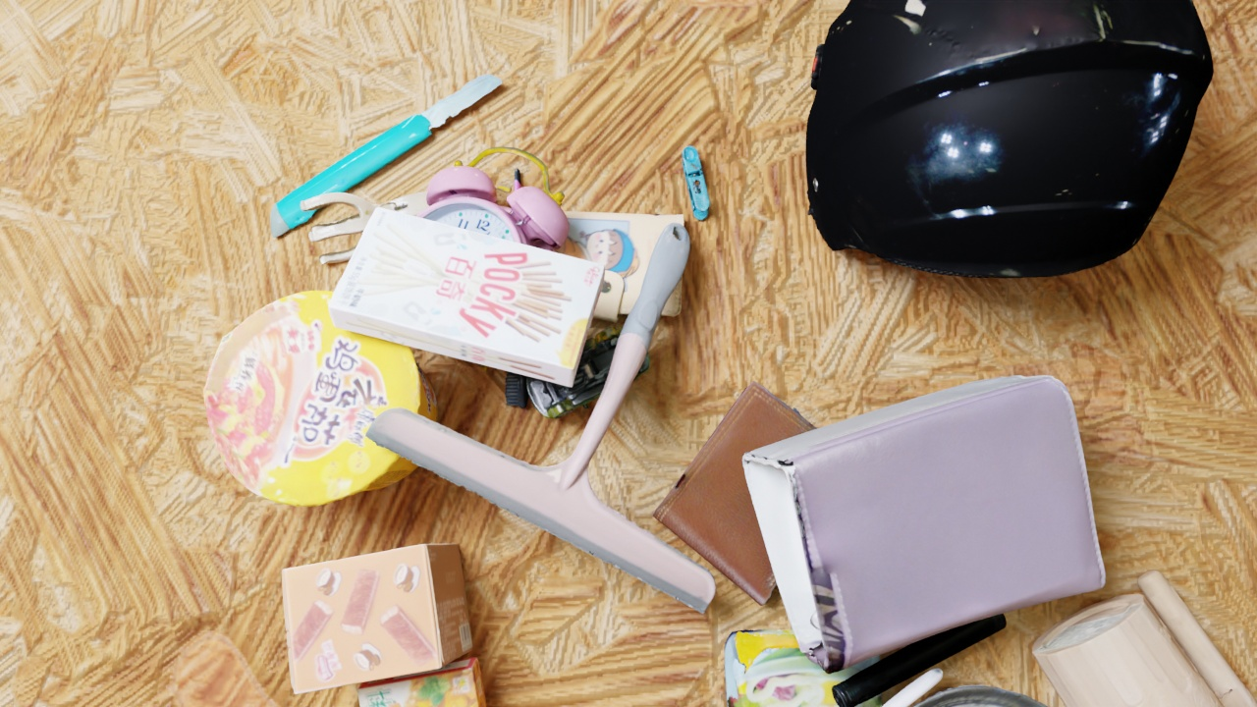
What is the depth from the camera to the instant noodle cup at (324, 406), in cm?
61.9
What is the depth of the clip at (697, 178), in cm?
68.8
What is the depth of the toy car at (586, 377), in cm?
65.3
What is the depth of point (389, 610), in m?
0.559
